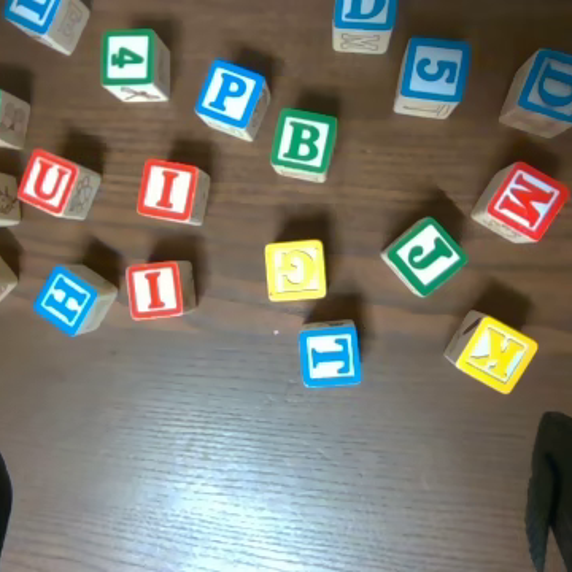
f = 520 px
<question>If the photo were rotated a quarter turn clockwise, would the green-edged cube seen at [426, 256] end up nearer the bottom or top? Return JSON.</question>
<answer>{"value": "bottom"}</answer>
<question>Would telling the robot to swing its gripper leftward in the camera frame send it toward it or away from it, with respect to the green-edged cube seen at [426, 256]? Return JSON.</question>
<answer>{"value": "away from it"}</answer>
